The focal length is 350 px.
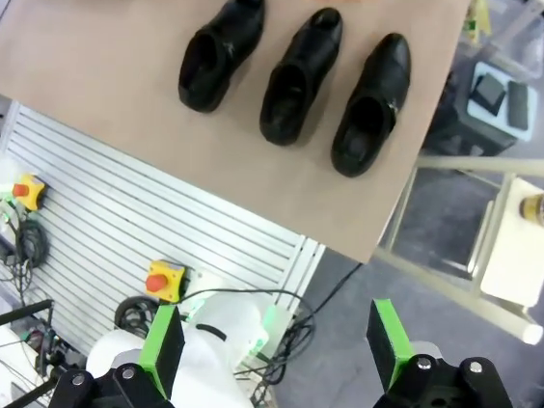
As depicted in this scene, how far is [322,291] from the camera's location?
1.479 m

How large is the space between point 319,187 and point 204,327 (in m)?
0.314

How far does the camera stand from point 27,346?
78.3 centimetres

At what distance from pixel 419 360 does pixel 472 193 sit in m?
1.554

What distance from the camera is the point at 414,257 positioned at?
1.437 m

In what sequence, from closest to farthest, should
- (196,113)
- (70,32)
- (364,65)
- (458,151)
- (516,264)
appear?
(364,65) → (196,113) → (70,32) → (516,264) → (458,151)

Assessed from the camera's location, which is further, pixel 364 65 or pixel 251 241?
pixel 251 241

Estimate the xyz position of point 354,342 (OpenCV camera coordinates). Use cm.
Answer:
(37.5, 62.9, 148.0)

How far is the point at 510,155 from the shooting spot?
1.356m

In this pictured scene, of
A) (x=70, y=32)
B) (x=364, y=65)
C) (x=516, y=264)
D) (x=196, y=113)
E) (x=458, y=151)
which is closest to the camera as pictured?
(x=364, y=65)

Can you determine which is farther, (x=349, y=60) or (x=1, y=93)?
(x=1, y=93)

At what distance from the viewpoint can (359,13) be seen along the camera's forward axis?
58.5 centimetres

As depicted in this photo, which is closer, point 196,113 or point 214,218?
point 196,113

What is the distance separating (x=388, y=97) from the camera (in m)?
0.507

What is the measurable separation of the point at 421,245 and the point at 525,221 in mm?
709

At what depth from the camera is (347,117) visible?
52.8cm

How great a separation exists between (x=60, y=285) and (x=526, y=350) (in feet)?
6.664

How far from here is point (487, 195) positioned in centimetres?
138.1

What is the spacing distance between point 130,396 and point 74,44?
2.826ft

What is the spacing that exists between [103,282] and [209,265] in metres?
0.313

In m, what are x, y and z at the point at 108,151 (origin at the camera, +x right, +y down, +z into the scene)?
(-0.416, -0.134, 0.823)

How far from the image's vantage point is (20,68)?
720mm

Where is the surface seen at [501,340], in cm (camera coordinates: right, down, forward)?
(112.4, 66.4, 136.6)
